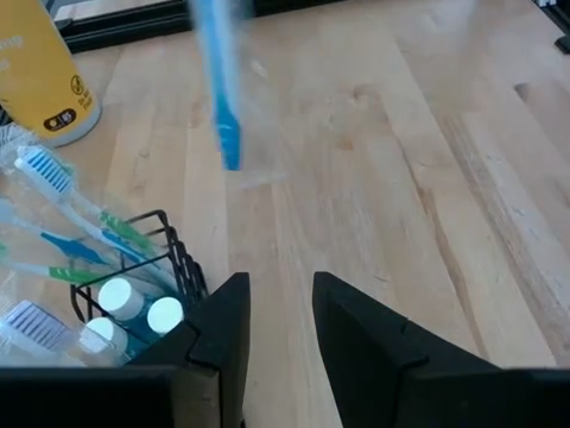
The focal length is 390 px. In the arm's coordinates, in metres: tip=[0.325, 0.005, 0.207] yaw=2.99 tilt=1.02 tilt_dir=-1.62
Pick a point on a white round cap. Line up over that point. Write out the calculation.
White round cap: pixel (99, 346)
Going straight down, the gripper lands at: (308, 424)
Error right in the image ≈ -0.101 m
Error up in the image ≈ 0.018 m
Image right, in the arm's axes = (cos(yaw), sin(yaw)) = (cos(2.99), sin(2.99)) = (-0.989, 0.151)
Image up, in the arm's axes = (-sin(yaw), cos(yaw)) = (-0.151, -0.989)
Move = error right × image right + error up × image up = -0.101 × (-0.989, 0.151) + 0.018 × (-0.151, -0.989) = (0.097, -0.033) m
Target = tip + move = (0.325, 0.005) + (0.097, -0.033) = (0.422, -0.028) m
Distance to move = √(0.097² + (-0.033)²) = 0.102 m
Lined up to begin with (within 0.02 m)? 0.102 ≥ 0.02, so no
